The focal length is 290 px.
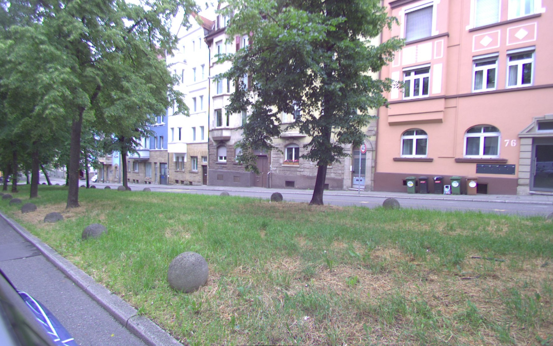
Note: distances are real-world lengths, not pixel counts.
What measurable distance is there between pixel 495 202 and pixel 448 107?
5632 millimetres

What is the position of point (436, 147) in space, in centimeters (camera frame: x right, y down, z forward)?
(900, -130, 1579)

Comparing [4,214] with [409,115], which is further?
[409,115]

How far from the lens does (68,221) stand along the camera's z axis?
845 centimetres

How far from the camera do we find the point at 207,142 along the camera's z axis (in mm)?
30161

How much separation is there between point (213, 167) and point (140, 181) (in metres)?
17.7

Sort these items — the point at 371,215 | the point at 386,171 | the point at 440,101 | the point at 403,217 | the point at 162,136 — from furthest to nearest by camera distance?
the point at 162,136, the point at 386,171, the point at 440,101, the point at 371,215, the point at 403,217

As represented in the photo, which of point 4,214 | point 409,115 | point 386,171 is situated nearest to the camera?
point 4,214

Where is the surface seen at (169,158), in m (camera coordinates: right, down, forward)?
(-12.75, -1.61, 35.68)

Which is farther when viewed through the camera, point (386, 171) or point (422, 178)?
point (386, 171)

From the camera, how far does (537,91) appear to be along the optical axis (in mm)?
13000

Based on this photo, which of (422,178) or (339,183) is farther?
(339,183)

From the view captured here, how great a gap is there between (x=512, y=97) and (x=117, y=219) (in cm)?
1736

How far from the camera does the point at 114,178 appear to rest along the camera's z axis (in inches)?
1907

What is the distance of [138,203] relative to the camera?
11.4 meters

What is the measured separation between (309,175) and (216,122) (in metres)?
12.1

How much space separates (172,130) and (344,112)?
29.5 metres

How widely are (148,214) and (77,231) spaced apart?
2.08m

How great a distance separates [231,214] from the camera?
24.8ft

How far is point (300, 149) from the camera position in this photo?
22.0 m

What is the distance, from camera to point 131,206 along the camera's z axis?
1080 centimetres

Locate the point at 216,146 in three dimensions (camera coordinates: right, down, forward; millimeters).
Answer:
(-5620, -2479, 29133)

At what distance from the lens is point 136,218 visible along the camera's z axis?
25.1 ft
